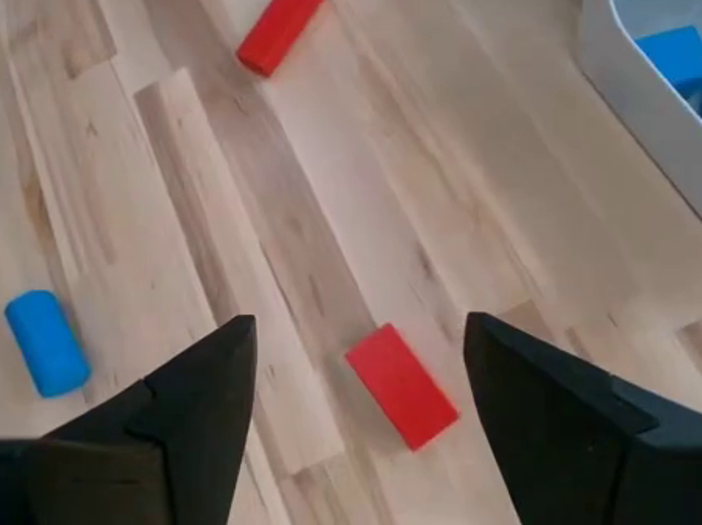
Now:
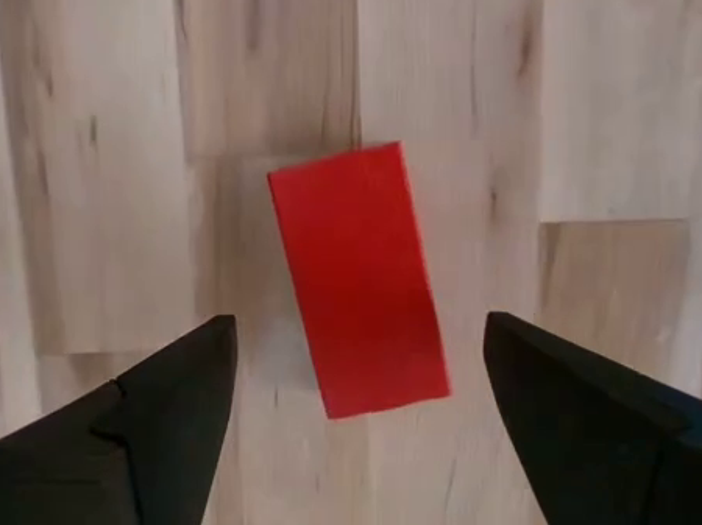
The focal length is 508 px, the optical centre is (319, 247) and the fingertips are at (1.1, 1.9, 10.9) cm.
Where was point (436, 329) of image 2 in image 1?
[435, 388]
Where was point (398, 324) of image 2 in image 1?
[419, 393]
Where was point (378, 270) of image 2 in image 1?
[402, 374]
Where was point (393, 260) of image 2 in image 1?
[408, 369]
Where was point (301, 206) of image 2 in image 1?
[363, 360]
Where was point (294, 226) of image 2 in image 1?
[363, 370]
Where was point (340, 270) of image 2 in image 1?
[388, 380]
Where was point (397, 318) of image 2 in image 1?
[417, 390]
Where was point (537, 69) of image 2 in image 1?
[434, 271]
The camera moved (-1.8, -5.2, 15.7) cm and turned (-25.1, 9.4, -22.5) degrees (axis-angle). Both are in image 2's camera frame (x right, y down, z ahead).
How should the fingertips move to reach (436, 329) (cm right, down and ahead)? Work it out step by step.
Match in image 1: (435, 388)
Lens distortion: small
Without the rotation = (435, 388) rotated by (25.1, -9.4, 22.5) degrees = (331, 182)
Disparity in y = 182 − 329 = -147 px
Pixels from centre = 182 − 247 = -65 px
Depth = (focal length × move down − pixels from centre × move ahead) ÷ disparity = (508 × (-5.2) − (-65) × 15.7) ÷ (-147) = (-2641.6 − (-1020.5)) ÷ (-147) = -1621.1 ÷ (-147) = 11.0 cm
Right of the camera = (x − centre x) × depth ÷ focal length = (436 − 319) × 11.0 ÷ 508 = 2.5 cm
Down from the camera = (y − centre y) × depth ÷ focal length = (329 − 247) × 11.0 ÷ 508 = 1.8 cm
Offset = (right, down, depth) − fingertips = (2.5, 1.8, 11.0) − (1.1, 1.9, 10.9) = (1.4, -0.1, 0.1) cm
Would the fingertips close on that exact spot? yes
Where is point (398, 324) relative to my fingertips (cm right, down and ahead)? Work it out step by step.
Match in image 1: (419, 393)
Lens distortion: small
Without the rotation = (419, 393) rotated by (25.1, -9.4, 22.5) degrees = (316, 180)
Disparity in y = 180 − 324 = -144 px
Pixels from centre = 180 − 247 = -67 px
Depth = (focal length × move down − pixels from centre × move ahead) ÷ disparity = (508 × (-5.2) − (-67) × 15.7) ÷ (-144) = (-2641.6 − (-1051.9)) ÷ (-144) = -1589.7 ÷ (-144) = 11.0 cm
Right of the camera = (x − centre x) × depth ÷ focal length = (398 − 319) × 11.0 ÷ 508 = 1.7 cm
Down from the camera = (y − centre y) × depth ÷ focal length = (324 − 247) × 11.0 ÷ 508 = 1.7 cm
Offset = (right, down, depth) − fingertips = (1.7, 1.7, 11.0) − (1.1, 1.9, 10.9) = (0.6, -0.2, 0.1) cm
Would the fingertips close on that exact spot? yes
